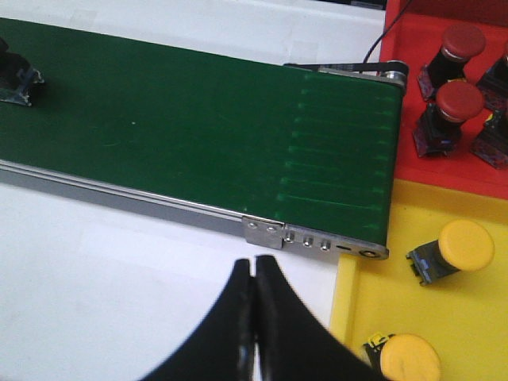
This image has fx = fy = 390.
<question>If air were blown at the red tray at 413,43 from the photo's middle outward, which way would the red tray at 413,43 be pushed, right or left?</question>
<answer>Right</answer>
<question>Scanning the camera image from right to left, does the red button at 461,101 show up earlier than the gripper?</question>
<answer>Yes</answer>
